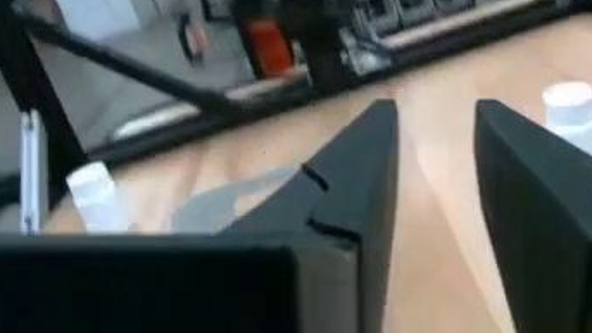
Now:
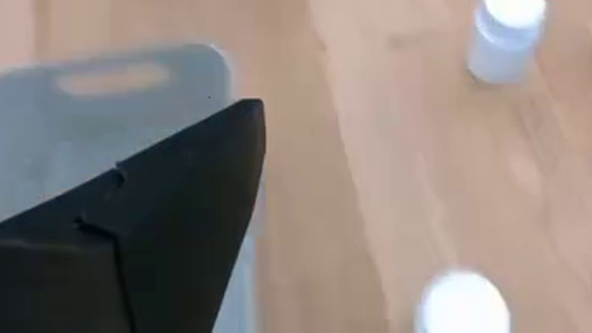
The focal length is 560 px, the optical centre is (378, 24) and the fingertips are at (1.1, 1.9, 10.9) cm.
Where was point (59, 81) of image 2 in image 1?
[236, 200]
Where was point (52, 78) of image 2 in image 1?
[235, 196]
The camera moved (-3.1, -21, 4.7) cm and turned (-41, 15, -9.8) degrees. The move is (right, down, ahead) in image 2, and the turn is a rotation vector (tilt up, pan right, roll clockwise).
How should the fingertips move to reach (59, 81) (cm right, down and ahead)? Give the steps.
Match in image 1: (236, 200)
Lens distortion: small
With the camera's turn undone = (236, 200) rotated by (41, -15, 9.8) degrees = (49, -274)
Parallax in y = -274 - 81 = -355 px
Pixels from centre = -274 - 24 = -298 px
Depth = (focal length · move down - pixels from centre · move ahead) / parallax = (560 · (-21) - (-298) · 4.7) / (-355) = (-11760 - (-1400.6)) / (-355) = -10359.4 / (-355) = 29.2 cm
Right of the camera ≈ -16.8 cm
Down from the camera ≈ 3.1 cm
Offset = (right, down, depth) - fingertips = (-16.8, 3.1, 29.2) - (1.1, 1.9, 10.9) = (-17.9, 1.2, 18.3) cm
Between the fingers? no
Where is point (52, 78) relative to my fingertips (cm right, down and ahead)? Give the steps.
Match in image 1: (235, 196)
Lens distortion: small
With the camera's turn undone = (235, 196) rotated by (41, -15, 9.8) degrees = (48, -279)
Parallax in y = -279 - 78 = -357 px
Pixels from centre = -279 - 24 = -303 px
Depth = (focal length · move down - pixels from centre · move ahead) / parallax = (560 · (-21) - (-303) · 4.7) / (-357) = (-11760 - (-1424.1)) / (-357) = -10335.9 / (-357) = 29.0 cm
Right of the camera ≈ -17.0 cm
Down from the camera ≈ 2.9 cm
Offset = (right, down, depth) - fingertips = (-17.0, 2.9, 29.0) - (1.1, 1.9, 10.9) = (-18.1, 1.0, 18.1) cm
Between the fingers? no
